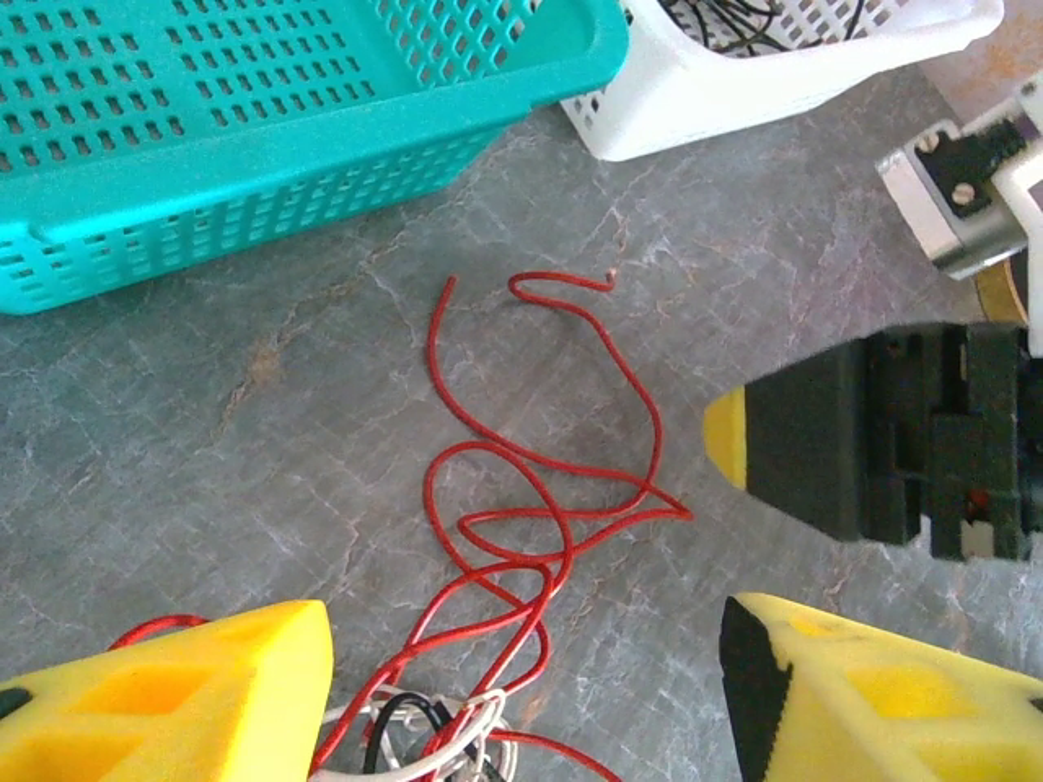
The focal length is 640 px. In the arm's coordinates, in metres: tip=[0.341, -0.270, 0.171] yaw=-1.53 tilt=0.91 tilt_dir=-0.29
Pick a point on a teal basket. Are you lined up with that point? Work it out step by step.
Teal basket: pixel (118, 90)
Going straight down, the gripper lands at: (359, 648)
Gap right in the image ~ -0.119 m
Gap up in the image ~ 0.213 m
Image right, in the arm's axes = (cos(yaw), sin(yaw)) = (cos(-1.53), sin(-1.53)) = (0.041, -0.999)
Image up, in the arm's axes = (-sin(yaw), cos(yaw)) = (0.999, 0.041)
Move = gap right * image right + gap up * image up = -0.119 * (0.041, -0.999) + 0.213 * (0.999, 0.041) = (0.208, 0.128) m
New position = tip + move = (0.341, -0.270) + (0.208, 0.128) = (0.549, -0.142) m
Length of the move = sqrt(0.208**2 + 0.128**2) = 0.244 m
Lined up (within 0.02 m)? 0.244 >= 0.02, so no
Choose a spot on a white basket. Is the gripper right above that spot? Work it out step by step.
White basket: pixel (678, 93)
Going straight down, the gripper lands at: (359, 648)
Gap right in the image ~ 0.098 m
Gap up in the image ~ 0.212 m
Image right, in the arm's axes = (cos(yaw), sin(yaw)) = (cos(-1.53), sin(-1.53)) = (0.041, -0.999)
Image up, in the arm's axes = (-sin(yaw), cos(yaw)) = (0.999, 0.041)
Move = gap right * image right + gap up * image up = 0.098 * (0.041, -0.999) + 0.212 * (0.999, 0.041) = (0.216, -0.089) m
New position = tip + move = (0.341, -0.270) + (0.216, -0.089) = (0.557, -0.359) m
Length of the move = sqrt(0.216**2 + (-0.089)**2) = 0.234 m
Lined up (within 0.02 m)? 0.234 >= 0.02, so no
